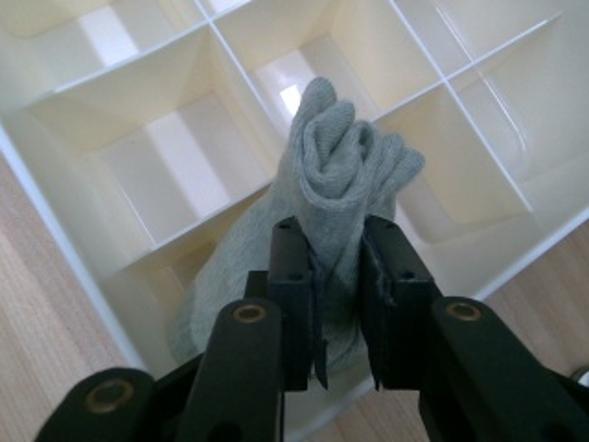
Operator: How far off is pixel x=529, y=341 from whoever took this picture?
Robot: Seen from the camera, pixel x=529, y=341 lies at a depth of 7.3 inches.
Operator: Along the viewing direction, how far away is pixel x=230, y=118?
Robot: The depth of pixel x=230, y=118 is 7.0 inches.
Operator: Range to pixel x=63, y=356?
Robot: The camera depth at pixel x=63, y=356 is 6.2 inches.
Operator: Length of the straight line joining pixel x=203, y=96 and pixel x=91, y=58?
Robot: The estimated distance from pixel x=91, y=58 to pixel x=203, y=96 is 2.0 inches.
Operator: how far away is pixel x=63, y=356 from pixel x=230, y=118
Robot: The vector from pixel x=230, y=118 to pixel x=63, y=356 has a length of 4.6 inches.
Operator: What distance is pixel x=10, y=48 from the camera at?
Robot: The distance from the camera to pixel x=10, y=48 comes out to 6.1 inches.
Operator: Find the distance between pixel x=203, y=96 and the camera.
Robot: The distance from the camera to pixel x=203, y=96 is 7.0 inches.
